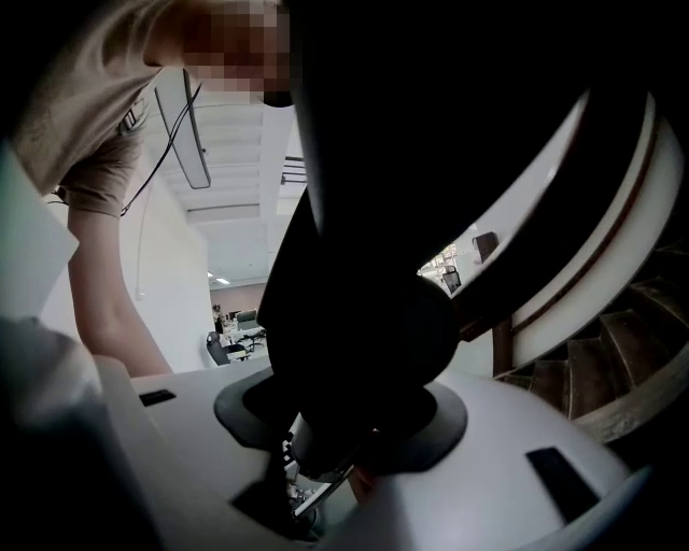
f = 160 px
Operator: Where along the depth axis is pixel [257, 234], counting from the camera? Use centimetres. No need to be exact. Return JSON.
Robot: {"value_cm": 311}
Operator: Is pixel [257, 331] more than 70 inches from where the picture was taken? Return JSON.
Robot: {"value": true}
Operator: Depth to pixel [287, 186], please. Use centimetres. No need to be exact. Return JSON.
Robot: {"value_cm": 232}
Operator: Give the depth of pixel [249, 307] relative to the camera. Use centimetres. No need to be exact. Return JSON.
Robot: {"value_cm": 453}
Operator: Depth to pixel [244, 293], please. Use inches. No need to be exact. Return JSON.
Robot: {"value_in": 180}
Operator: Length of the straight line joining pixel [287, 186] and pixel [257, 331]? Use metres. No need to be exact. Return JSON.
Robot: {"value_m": 4.37}
